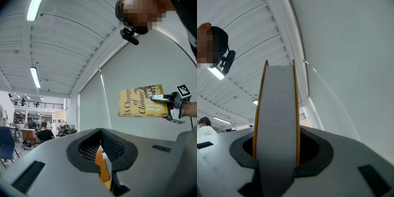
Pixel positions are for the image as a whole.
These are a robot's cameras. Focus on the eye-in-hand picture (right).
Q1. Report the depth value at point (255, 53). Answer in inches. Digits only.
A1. 46.6

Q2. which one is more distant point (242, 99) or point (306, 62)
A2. point (242, 99)

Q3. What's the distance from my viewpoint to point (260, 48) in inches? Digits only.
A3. 44.8

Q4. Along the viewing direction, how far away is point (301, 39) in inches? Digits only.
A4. 41.6

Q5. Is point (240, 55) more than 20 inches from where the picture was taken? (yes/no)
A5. Yes

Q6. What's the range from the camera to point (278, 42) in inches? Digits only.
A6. 47.1

